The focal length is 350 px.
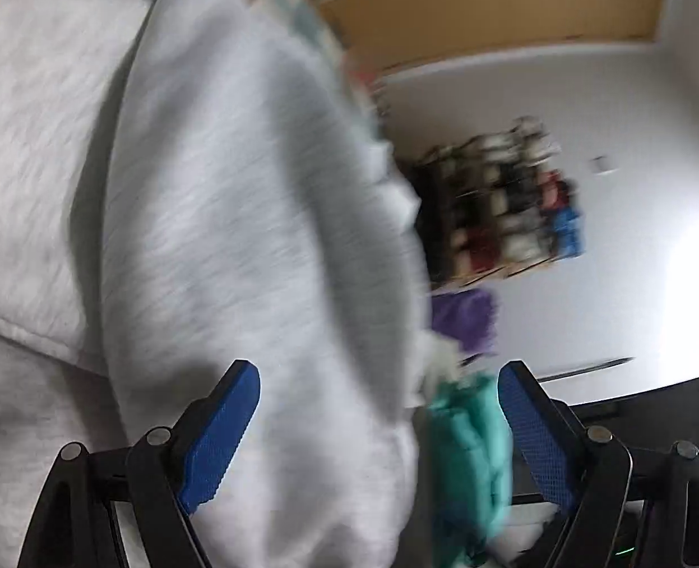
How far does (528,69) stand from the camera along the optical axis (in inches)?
61.60

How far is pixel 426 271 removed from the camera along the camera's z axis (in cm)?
136.9

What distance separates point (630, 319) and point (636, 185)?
0.670 metres

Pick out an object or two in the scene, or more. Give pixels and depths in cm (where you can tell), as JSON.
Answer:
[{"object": "grey sweatshirt", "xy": [244, 239]}, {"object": "shoe rack", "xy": [501, 206], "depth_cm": 121.6}]

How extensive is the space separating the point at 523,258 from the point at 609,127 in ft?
3.408

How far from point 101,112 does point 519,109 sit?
1.971 metres

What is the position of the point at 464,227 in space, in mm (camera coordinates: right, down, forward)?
(454, -223, 1294)

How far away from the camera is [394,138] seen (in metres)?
1.801

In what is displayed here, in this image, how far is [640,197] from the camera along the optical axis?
3.834 feet

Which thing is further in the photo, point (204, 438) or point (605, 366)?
point (605, 366)

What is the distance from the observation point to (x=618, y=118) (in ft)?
4.184

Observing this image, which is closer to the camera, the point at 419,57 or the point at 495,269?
the point at 495,269

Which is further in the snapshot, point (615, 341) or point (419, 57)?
point (419, 57)

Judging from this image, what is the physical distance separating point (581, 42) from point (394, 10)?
1195 millimetres

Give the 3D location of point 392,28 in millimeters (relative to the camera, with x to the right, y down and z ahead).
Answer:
(210, -1441, 1545)

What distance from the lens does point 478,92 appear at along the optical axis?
1663mm

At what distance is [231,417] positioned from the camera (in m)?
0.091

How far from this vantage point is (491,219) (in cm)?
124.2
